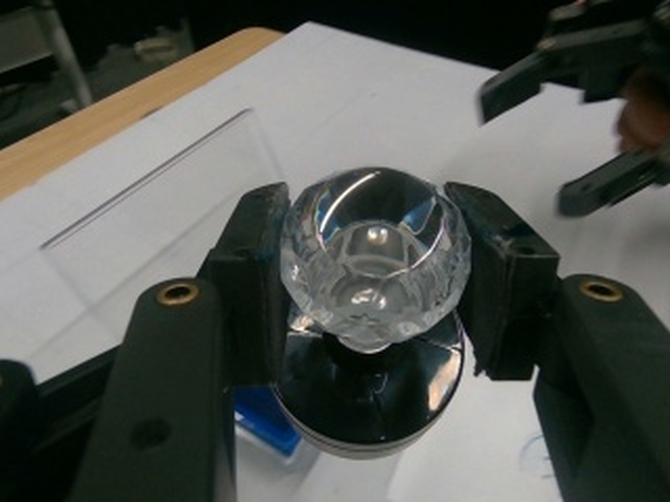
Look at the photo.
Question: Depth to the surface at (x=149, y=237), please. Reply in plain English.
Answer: From the lens, the surface at (x=149, y=237) is about 23.6 cm away.

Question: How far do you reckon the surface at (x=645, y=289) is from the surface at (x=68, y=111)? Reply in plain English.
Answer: Measured point to point, the surface at (x=645, y=289) and the surface at (x=68, y=111) are 194.6 cm apart.

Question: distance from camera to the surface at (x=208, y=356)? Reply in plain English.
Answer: The camera is separated from the surface at (x=208, y=356) by 6.4 cm.

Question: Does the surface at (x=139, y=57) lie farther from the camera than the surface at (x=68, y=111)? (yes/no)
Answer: yes

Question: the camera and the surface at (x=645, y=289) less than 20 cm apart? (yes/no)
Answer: no

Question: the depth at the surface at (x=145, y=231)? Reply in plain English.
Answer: The camera sees the surface at (x=145, y=231) at a depth of 23.3 cm.

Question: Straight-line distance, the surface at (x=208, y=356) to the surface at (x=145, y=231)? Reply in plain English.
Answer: The distance from the surface at (x=208, y=356) to the surface at (x=145, y=231) is 18.8 cm.

